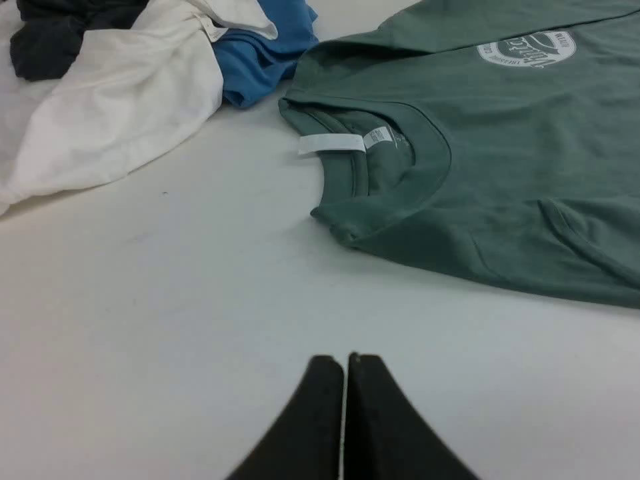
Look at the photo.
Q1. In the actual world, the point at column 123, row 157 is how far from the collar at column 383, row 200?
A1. approx 19.0 cm

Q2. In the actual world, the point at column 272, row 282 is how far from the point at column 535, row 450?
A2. approx 15.8 cm

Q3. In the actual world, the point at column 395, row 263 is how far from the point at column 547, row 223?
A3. approx 9.1 cm

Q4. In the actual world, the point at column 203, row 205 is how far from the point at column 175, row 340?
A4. approx 11.2 cm

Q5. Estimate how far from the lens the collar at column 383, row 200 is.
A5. I'd say 37.9 cm.

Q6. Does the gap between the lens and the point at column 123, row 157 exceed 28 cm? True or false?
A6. true

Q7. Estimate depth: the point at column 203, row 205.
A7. Estimated at 39.5 cm.

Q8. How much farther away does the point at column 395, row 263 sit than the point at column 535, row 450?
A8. Estimated 9.1 cm.

